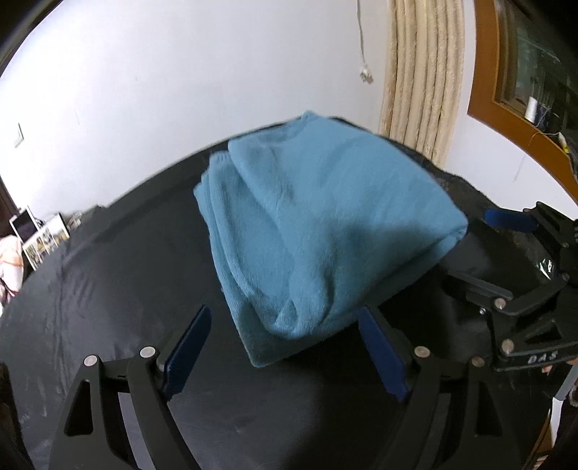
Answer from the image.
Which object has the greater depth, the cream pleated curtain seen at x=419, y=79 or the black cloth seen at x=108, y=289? For the cream pleated curtain seen at x=419, y=79 versus the black cloth seen at x=108, y=289, the deeper object is the cream pleated curtain.
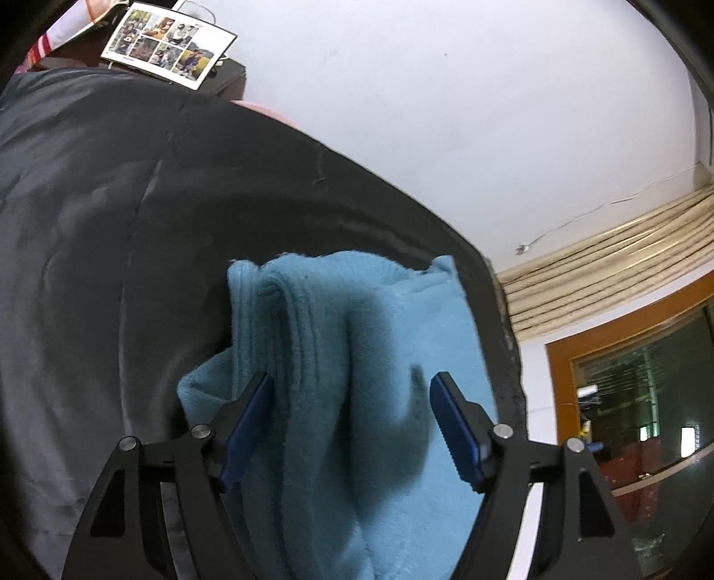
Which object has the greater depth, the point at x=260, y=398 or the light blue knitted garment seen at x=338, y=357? For the point at x=260, y=398 versus the light blue knitted garment seen at x=338, y=357, the deeper object is the light blue knitted garment seen at x=338, y=357.
